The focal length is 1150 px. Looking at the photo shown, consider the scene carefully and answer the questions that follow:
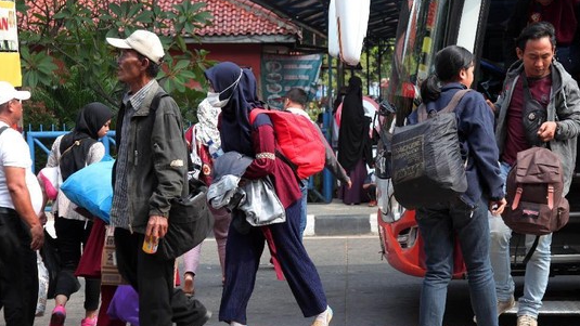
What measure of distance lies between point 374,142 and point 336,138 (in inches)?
121

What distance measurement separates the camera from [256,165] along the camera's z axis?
6.62 m

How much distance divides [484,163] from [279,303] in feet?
12.2

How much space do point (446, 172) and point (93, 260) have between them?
2.73 metres

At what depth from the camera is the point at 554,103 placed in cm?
656

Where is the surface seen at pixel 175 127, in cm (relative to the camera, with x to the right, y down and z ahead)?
(-56, -17, 562)

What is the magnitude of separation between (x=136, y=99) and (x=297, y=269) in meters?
1.66

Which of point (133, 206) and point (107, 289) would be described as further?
point (107, 289)

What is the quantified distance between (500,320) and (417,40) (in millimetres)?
2015

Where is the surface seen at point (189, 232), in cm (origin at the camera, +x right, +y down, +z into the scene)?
(-50, 34, 570)

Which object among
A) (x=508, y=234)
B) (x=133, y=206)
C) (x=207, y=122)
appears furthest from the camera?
(x=207, y=122)

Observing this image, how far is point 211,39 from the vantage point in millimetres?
24738

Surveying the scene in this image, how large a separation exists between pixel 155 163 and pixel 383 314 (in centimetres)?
331

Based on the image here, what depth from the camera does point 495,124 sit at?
6797mm

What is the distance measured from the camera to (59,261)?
309 inches

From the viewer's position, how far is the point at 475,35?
23.2 ft

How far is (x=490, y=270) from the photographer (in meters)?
5.70

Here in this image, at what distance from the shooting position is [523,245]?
23.7ft

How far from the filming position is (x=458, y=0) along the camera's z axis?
7.13m

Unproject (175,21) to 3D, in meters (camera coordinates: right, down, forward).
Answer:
(-1.50, -1.86, 15.06)

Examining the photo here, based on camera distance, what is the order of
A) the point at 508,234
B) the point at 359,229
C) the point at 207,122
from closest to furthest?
the point at 508,234, the point at 207,122, the point at 359,229

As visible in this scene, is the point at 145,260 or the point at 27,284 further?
the point at 27,284

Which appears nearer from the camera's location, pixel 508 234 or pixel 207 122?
pixel 508 234
